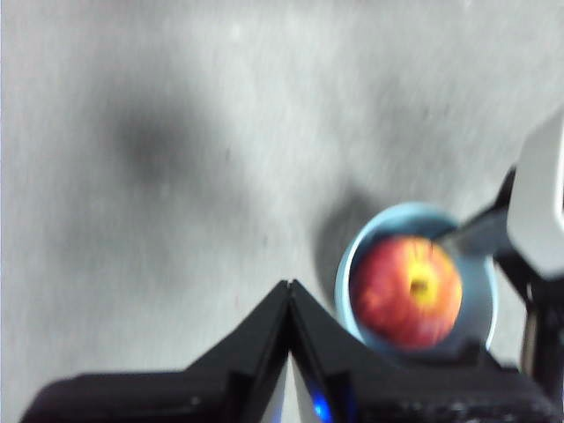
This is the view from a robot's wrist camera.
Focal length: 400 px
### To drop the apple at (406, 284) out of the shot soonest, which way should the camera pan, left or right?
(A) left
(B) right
A

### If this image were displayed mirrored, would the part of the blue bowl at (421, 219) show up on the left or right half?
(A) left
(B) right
A

